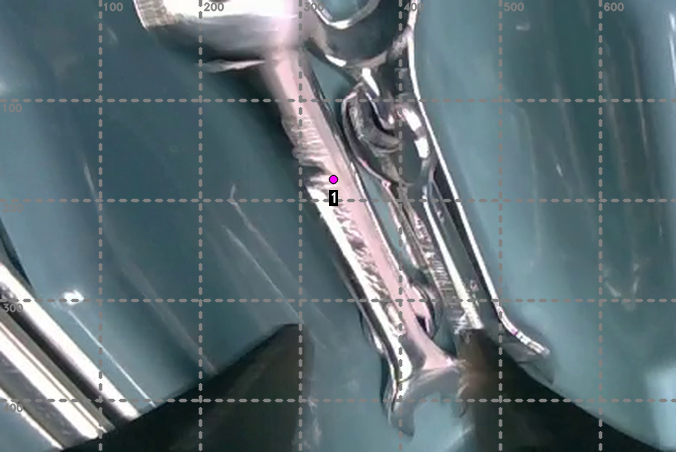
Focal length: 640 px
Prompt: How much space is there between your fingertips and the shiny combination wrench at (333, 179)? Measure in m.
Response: 0.05

